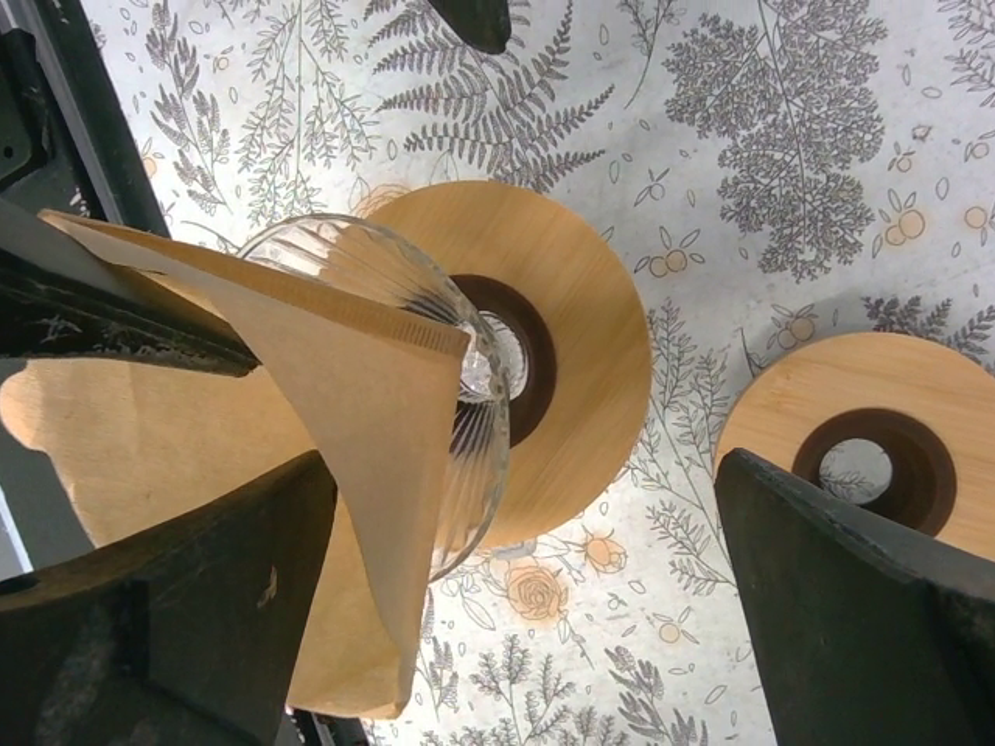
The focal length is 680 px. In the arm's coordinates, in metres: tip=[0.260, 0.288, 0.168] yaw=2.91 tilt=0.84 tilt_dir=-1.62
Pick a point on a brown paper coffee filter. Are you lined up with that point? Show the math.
Brown paper coffee filter: pixel (157, 435)
Where the gripper would land, going straight down: (570, 426)
Gap right in the picture ≈ -0.079 m
Gap up in the picture ≈ 0.007 m
Picture right, in the arm's axes = (cos(yaw), sin(yaw)) = (cos(2.91), sin(2.91)) = (-0.973, 0.230)
Picture up, in the arm's axes = (-sin(yaw), cos(yaw)) = (-0.230, -0.973)
Move = gap right · picture right + gap up · picture up = -0.079 · (-0.973, 0.230) + 0.007 · (-0.230, -0.973) = (0.075, -0.025) m
Target = tip + move = (0.260, 0.288) + (0.075, -0.025) = (0.335, 0.263) m
Length of the move = √(0.075² + (-0.025)²) = 0.079 m
Lined up (within 0.02 m)? 0.079 ≥ 0.02, so no
